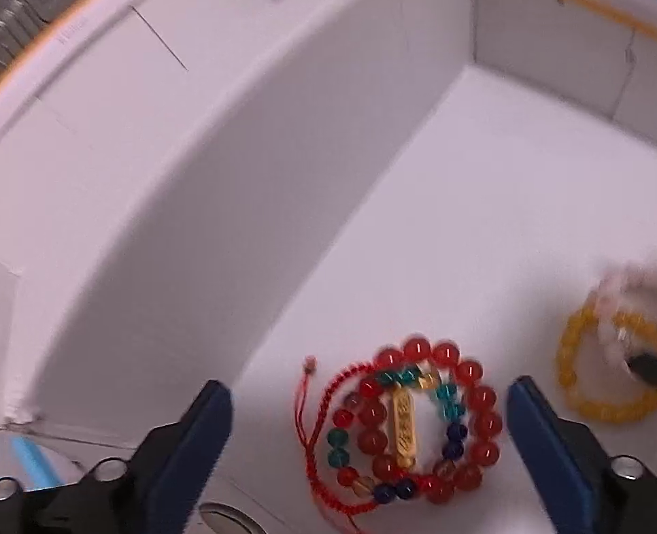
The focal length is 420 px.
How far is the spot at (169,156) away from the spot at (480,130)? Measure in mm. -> It comes to 201 millimeters.
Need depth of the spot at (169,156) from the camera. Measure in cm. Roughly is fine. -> Maybe 12 centimeters.
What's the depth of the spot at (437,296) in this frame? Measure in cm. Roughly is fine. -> It's about 21 centimeters away.
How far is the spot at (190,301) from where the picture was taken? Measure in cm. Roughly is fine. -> I'd estimate 16 centimeters.
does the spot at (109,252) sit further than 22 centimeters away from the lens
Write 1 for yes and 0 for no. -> 0
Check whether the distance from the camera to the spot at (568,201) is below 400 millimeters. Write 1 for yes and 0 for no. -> 1
